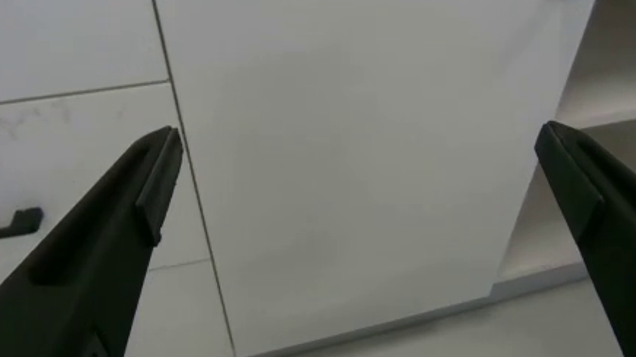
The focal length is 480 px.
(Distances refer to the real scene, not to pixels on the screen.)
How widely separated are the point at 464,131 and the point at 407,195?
0.311ft

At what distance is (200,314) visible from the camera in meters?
0.578

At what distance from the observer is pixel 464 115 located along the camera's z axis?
0.485 metres

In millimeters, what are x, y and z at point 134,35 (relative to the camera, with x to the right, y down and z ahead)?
(-137, -106, 360)

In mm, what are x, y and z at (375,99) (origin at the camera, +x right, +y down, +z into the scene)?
(53, -73, 446)

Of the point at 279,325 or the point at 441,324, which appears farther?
the point at 441,324

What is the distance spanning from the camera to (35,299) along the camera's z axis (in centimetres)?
7.6

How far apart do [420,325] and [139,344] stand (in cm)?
44.8

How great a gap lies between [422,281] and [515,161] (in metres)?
0.211

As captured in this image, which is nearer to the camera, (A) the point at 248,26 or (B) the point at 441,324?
(A) the point at 248,26

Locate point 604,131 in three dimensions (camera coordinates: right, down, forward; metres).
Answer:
(0.533, -0.087, 0.883)

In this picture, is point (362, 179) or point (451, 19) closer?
point (451, 19)

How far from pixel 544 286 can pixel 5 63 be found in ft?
2.730

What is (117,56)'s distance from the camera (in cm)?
36.6

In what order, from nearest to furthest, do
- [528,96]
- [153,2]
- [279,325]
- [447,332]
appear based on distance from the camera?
[153,2]
[528,96]
[279,325]
[447,332]

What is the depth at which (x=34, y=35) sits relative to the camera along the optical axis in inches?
13.53

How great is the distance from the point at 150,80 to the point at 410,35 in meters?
0.220

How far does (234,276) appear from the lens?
0.550 metres

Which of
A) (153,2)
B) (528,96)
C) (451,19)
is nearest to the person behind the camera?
(153,2)

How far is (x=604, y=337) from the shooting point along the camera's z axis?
0.788 meters

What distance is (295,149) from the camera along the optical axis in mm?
460

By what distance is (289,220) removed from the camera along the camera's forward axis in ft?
1.696

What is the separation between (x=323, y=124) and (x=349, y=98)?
35 mm
